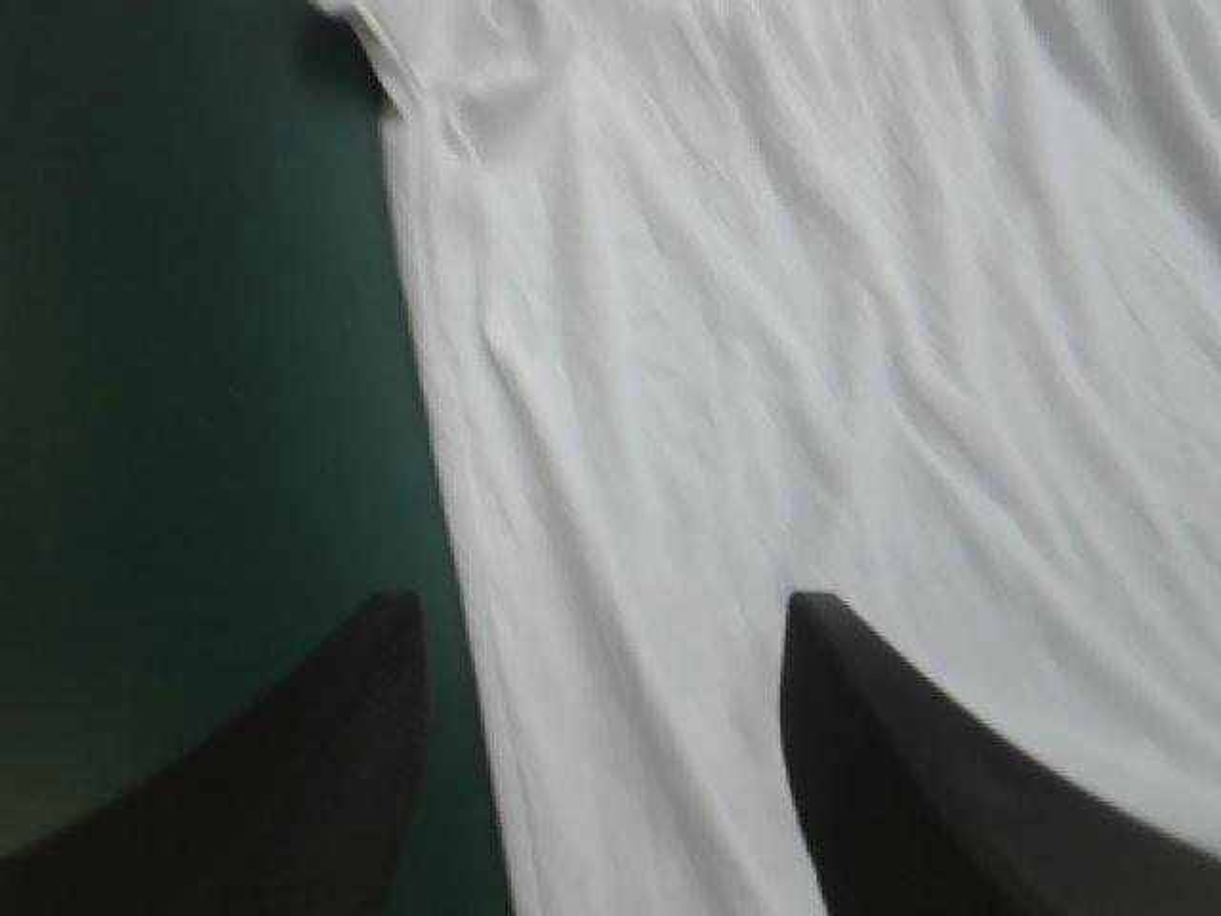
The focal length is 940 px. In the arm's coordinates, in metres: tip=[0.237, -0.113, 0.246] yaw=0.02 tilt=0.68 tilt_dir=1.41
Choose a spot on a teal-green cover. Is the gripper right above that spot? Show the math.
Teal-green cover: at (193, 344)
Spot straight below the gripper: (532, 686)
Error right in the image ≈ -0.106 m
Error up in the image ≈ 0.106 m
Image right, in the arm's axes = (cos(yaw), sin(yaw)) = (cos(0.02), sin(0.02)) = (1.000, 0.020)
Image up, in the arm's axes = (-sin(yaw), cos(yaw)) = (-0.020, 1.000)
Move = error right × image right + error up × image up = -0.106 × (1.000, 0.020) + 0.106 × (-0.020, 1.000) = (-0.108, 0.104) m
Goal = tip + move = (0.237, -0.113) + (-0.108, 0.104) = (0.129, -0.009) m
Length of the move = √((-0.108)² + 0.104²) = 0.150 m
Lined up (within 0.02 m)? 0.150 ≥ 0.02, so no
